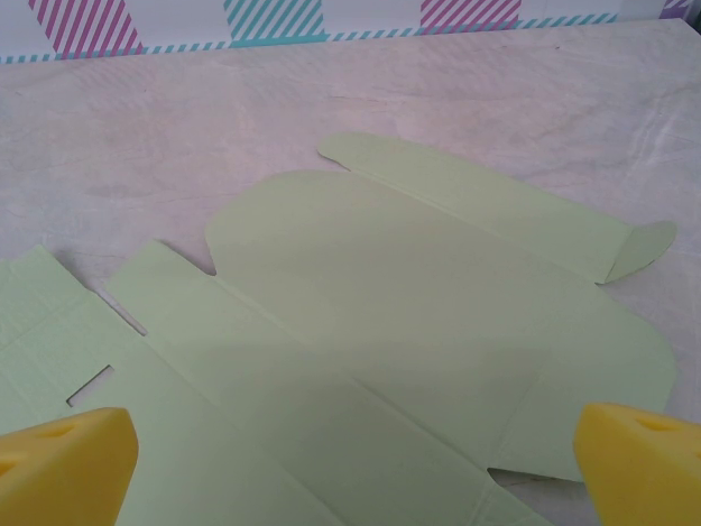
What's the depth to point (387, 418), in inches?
Roughly 6.4 in
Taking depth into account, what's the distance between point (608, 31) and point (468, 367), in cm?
Roughly 32.8 cm
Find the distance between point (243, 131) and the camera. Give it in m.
Roughly 0.293 m
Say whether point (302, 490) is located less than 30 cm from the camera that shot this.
Yes
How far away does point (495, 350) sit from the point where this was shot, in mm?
Roughly 176 mm
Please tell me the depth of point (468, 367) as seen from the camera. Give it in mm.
Roughly 173 mm
